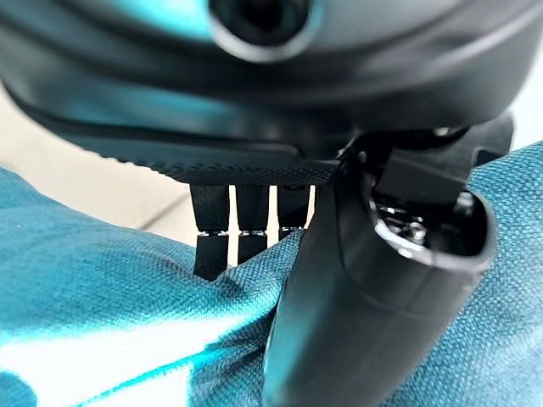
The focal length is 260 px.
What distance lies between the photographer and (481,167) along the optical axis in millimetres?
95

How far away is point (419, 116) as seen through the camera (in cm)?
5.7

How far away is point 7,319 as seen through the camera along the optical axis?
9.3 centimetres

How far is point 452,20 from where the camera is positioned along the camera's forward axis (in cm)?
4.4

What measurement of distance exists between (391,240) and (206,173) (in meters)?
0.057

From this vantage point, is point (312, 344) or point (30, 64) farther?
point (312, 344)

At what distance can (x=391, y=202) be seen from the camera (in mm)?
67

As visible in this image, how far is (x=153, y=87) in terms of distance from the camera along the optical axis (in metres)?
0.050

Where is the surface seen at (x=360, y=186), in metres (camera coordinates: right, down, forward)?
(0.019, -0.007, 0.065)

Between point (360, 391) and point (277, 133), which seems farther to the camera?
point (360, 391)

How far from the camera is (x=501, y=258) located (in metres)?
0.091

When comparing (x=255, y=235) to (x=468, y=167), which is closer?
(x=468, y=167)

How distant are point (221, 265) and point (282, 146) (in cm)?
7.9

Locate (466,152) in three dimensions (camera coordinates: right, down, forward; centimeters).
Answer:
(4.4, -1.5, 6.3)

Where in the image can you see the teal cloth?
(127, 314)

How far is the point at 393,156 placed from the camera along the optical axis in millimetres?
62

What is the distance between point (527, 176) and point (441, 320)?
0.066m
